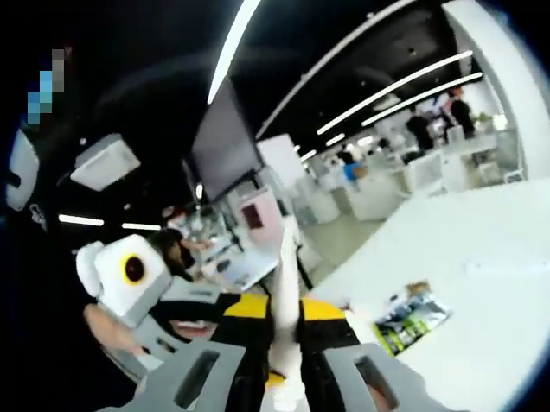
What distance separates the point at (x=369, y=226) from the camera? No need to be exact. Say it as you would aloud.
two hundred sixty-seven centimetres
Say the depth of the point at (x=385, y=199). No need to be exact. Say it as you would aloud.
two hundred forty centimetres
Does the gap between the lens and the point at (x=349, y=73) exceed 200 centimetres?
yes
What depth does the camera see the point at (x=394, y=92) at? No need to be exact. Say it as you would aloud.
three hundred fifteen centimetres
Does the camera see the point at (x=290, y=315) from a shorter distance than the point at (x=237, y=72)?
yes
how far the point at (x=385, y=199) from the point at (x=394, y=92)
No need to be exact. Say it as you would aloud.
three hundred nine centimetres
